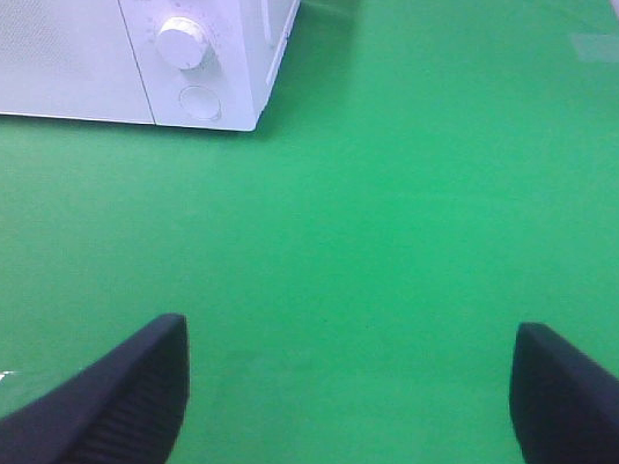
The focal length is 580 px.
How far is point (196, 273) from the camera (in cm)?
43.9
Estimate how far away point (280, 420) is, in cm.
36.7
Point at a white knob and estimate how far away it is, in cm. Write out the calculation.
Location: (183, 44)
Edges: (171, 63), (194, 22)
Span in pixels = √((194 − 171)² + (63 − 22)²) = 47 px
True span ≈ 3.8 cm
Distance from the camera = focal length × true span ÷ span in pixels = 580 × 3.8 ÷ 47 = 46.9 cm
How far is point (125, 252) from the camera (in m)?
0.450
